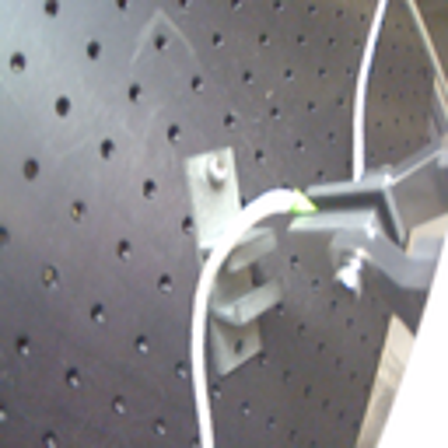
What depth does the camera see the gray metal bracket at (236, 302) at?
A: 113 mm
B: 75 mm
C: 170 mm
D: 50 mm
C: 170 mm

